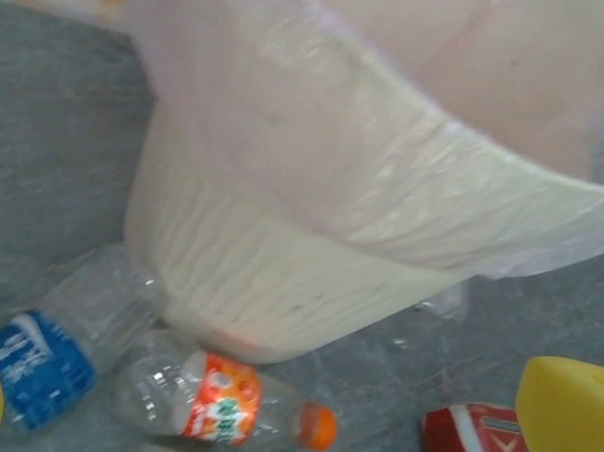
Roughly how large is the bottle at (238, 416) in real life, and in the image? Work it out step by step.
Real size ≈ 14.8 cm
Edges: (124, 366), (314, 450)
Size in pixels = √((314 - 124)² + (450 - 366)²) = 208 px
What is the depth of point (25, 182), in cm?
42.3
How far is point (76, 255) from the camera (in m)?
0.407
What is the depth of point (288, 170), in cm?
20.7
